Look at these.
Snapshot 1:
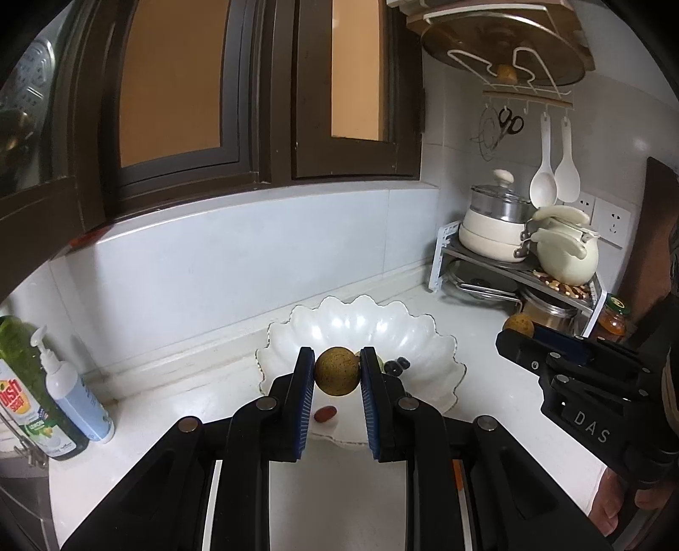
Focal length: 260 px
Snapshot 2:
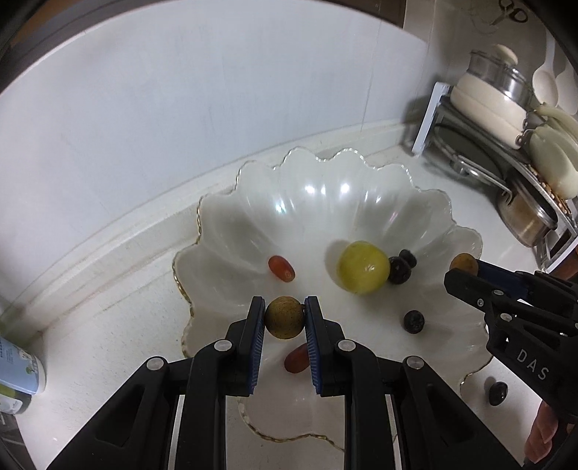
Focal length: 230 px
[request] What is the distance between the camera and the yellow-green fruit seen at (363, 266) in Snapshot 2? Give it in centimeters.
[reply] 17.8 cm
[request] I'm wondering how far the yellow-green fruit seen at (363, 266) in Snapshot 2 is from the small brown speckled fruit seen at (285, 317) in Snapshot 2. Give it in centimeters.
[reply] 9.6 cm
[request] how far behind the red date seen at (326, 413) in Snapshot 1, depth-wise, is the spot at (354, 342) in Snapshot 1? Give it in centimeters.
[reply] 13.8 cm
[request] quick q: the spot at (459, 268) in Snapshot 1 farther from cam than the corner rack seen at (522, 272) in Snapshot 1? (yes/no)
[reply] Yes
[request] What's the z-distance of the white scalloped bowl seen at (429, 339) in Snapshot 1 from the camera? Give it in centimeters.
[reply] 39.2 cm
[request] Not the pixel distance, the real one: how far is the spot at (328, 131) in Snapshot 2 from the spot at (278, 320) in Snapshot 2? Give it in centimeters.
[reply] 27.8 cm
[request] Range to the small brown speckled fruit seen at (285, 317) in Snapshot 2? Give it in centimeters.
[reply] 10.6 cm
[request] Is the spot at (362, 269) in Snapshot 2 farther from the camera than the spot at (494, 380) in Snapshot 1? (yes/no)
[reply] No
